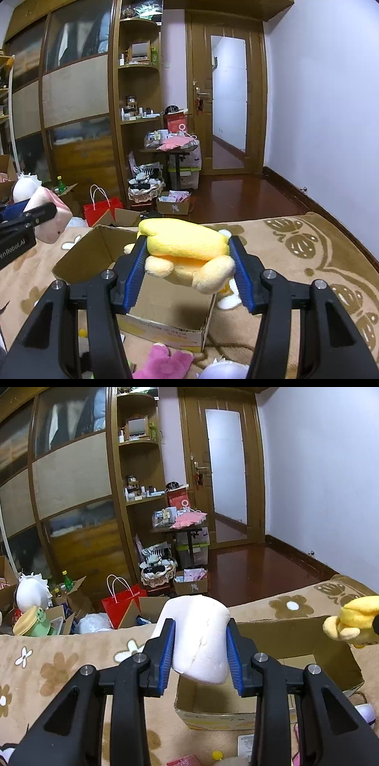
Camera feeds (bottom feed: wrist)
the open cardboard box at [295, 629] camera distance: 25 cm
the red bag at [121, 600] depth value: 86 cm
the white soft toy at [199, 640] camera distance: 10 cm
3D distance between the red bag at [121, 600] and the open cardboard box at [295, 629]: 80 cm
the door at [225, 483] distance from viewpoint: 173 cm
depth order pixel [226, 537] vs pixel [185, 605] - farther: Pixel [226, 537]
